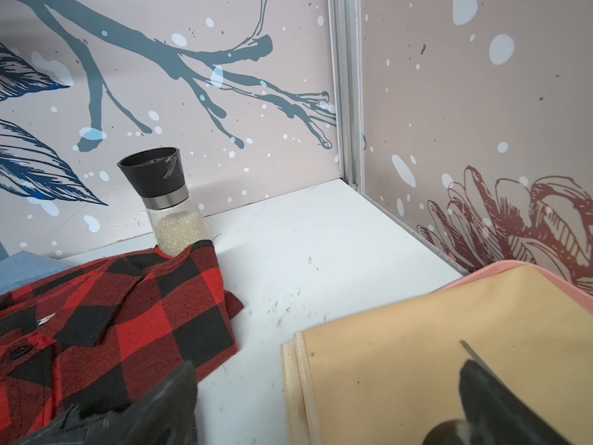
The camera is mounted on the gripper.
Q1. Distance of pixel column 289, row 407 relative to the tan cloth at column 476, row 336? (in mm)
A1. 161 mm

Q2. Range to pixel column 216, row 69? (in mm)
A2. 457 mm

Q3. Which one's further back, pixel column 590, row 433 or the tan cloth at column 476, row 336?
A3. the tan cloth at column 476, row 336

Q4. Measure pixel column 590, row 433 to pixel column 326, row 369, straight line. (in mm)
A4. 168 mm

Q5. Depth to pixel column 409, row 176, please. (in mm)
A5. 421 mm

